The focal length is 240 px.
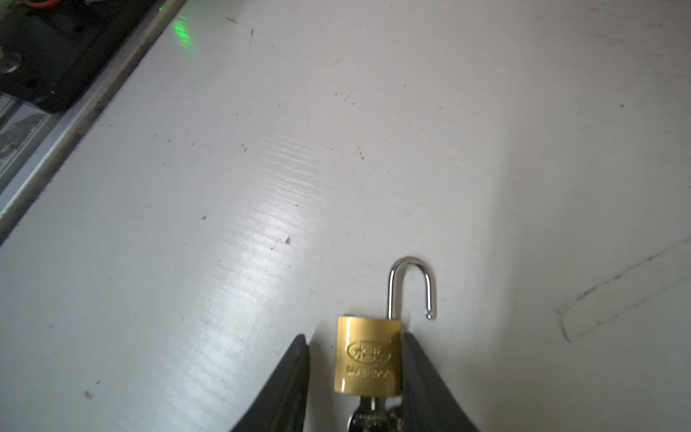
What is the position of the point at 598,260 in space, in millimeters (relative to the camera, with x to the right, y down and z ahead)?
(107, 21, 106)

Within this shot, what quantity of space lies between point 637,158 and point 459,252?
10.2 cm

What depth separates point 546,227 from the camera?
11.1 cm

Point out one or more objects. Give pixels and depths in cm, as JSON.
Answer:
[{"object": "table", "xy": [261, 150], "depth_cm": 13.0}, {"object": "key", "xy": [374, 409], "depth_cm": 9.0}, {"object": "brass padlock", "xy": [368, 354], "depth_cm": 8.9}]

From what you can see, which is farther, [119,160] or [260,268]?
[119,160]

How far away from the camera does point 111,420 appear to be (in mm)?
97

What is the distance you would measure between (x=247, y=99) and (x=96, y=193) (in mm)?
91

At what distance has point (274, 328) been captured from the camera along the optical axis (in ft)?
0.342

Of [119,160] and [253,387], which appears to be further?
[119,160]

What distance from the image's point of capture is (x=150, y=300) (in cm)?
11.0

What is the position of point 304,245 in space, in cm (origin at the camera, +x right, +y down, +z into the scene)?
(-2.3, 1.6, 11.4)

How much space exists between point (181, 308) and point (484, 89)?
0.184 m

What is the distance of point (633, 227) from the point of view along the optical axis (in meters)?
0.110

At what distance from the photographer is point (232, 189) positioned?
12.4cm

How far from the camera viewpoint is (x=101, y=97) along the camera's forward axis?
0.145 m

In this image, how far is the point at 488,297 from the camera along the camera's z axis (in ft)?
0.341

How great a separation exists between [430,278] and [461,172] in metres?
0.052

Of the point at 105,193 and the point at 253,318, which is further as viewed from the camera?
the point at 105,193
